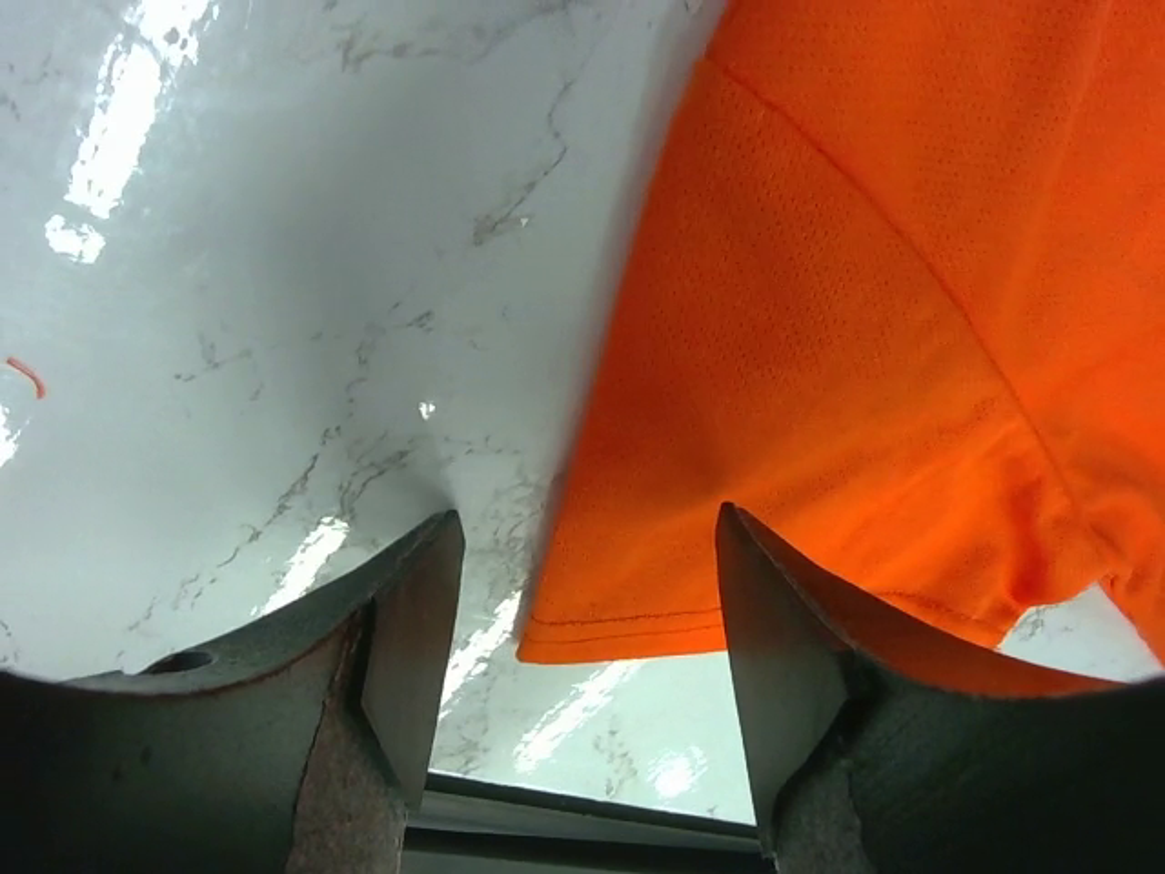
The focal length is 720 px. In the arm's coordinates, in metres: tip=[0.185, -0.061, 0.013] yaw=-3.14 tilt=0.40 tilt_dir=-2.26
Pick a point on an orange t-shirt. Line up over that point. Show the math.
Orange t-shirt: at (887, 337)
Where the gripper would land: (577, 511)
Error right in the image: about 0.064 m
Error up in the image: about 0.036 m
Image right, in the arm's axes = (cos(yaw), sin(yaw)) = (cos(-3.14), sin(-3.14)) = (-1.000, -0.002)
Image up, in the arm's axes = (-sin(yaw), cos(yaw)) = (0.002, -1.000)
Move = error right * image right + error up * image up = 0.064 * (-1.000, -0.002) + 0.036 * (0.002, -1.000) = (-0.064, -0.036) m
New position = tip + move = (0.185, -0.061) + (-0.064, -0.036) = (0.121, -0.097) m
Distance to move = sqrt((-0.064)^2 + (-0.036)^2) = 0.073 m
Lined up before the move (within 0.02 m)? 0.073 >= 0.02, so no
